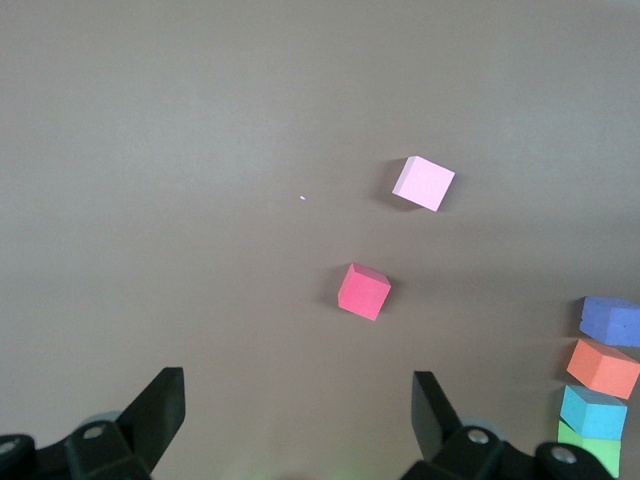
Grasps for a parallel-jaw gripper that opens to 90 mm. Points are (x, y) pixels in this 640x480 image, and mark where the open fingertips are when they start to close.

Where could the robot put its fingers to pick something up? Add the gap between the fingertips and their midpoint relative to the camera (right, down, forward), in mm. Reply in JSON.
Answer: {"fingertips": [[403, 206], [437, 159]], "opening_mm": 84, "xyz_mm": [144, -91, 574]}

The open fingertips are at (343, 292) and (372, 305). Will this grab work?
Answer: No

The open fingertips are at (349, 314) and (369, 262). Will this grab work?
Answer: Yes

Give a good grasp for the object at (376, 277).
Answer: [[354, 316], [371, 263]]

